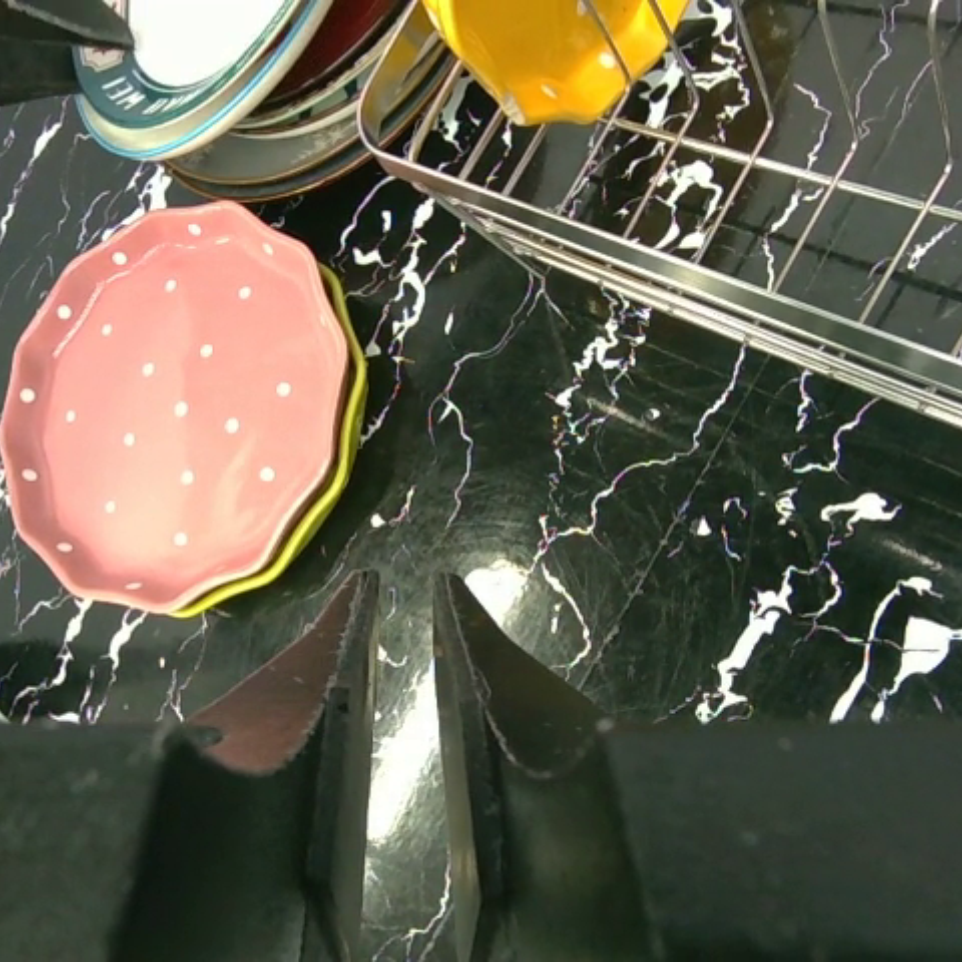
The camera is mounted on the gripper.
Quick sanity check: is the yellow scalloped plate near [540, 55] closer than 50 centimeters to the end effector tips?
Yes
Find the distance between the pink plate near [175, 399] and the camera. I need it in cm. A rough figure will do.
The camera is 38 centimeters from the pink plate near [175, 399].
If I wanted my jaws lined up with the pink plate near [175, 399], how far would I slide sideways, in cm? A rough figure will do.
For the pink plate near [175, 399]: 11 centimeters left.
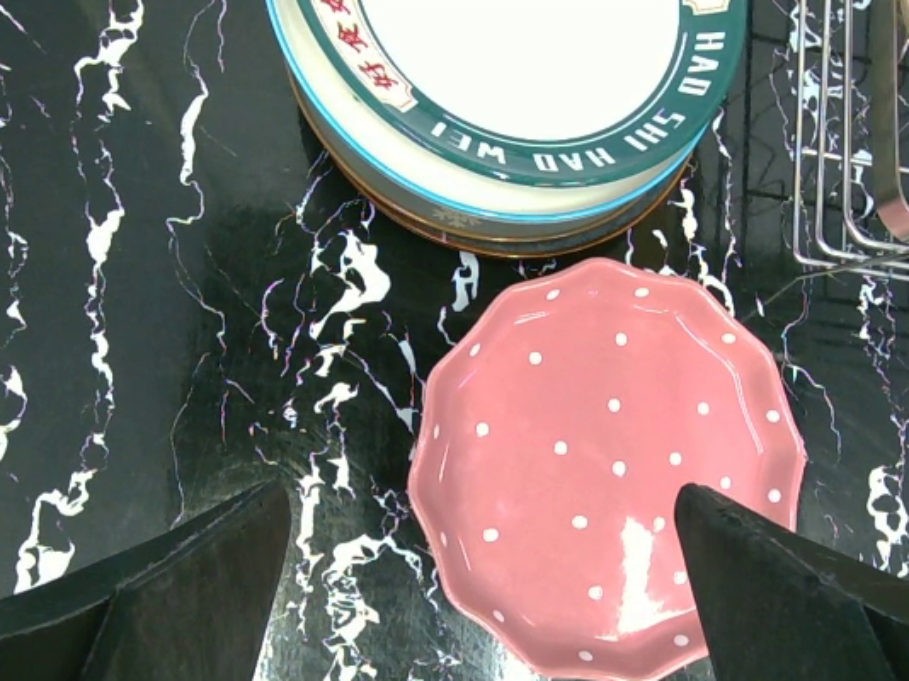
Quick sanity check: is the top plate near [564, 92] closer than 30 centimeters to the end effector tips?
Yes
Find the distance between the pink dotted plate near [605, 389] and the camera. I need it in cm. A rough figure will do.
The camera is 32 centimeters from the pink dotted plate near [605, 389].
If I wanted my jaws lined up with the pink dotted plate near [605, 389], how far would I slide sideways, in cm? A rough figure will do.
For the pink dotted plate near [605, 389]: 5 centimeters right.
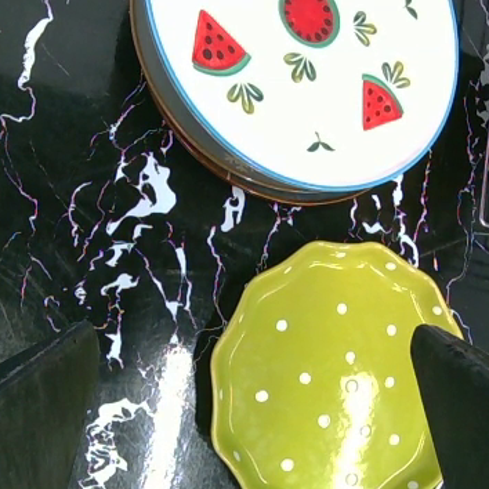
Quick sanity check: is the yellow scalloped plate near [321, 431] closer than 10 centimeters to the end effector tips?
No
